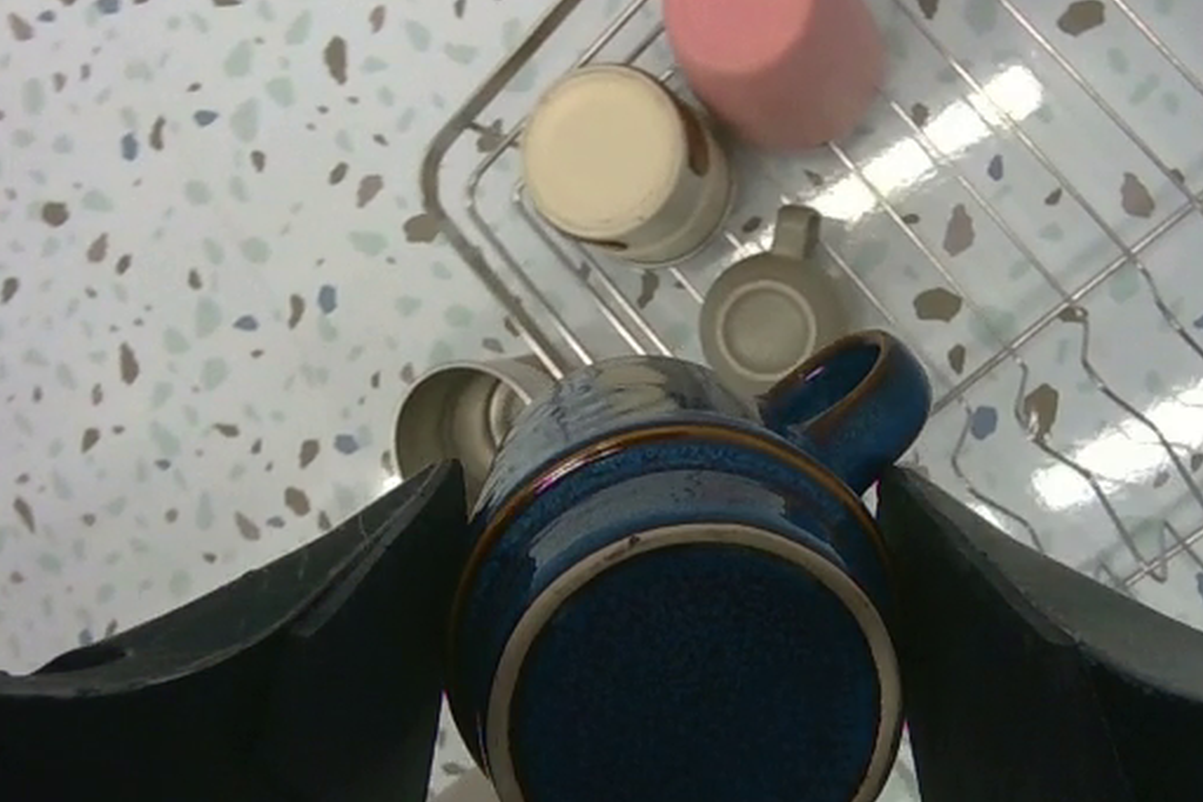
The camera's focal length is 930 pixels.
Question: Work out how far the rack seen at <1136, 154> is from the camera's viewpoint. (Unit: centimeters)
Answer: Looks like 39.3 centimeters.

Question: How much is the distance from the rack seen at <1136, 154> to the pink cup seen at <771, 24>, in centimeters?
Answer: 19.1 centimeters

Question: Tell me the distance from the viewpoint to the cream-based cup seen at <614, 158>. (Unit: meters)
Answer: Maybe 0.339 meters.

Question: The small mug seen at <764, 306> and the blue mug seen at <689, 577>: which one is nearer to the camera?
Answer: Looks like the blue mug.

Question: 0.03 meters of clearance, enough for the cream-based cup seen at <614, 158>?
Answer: Nope.

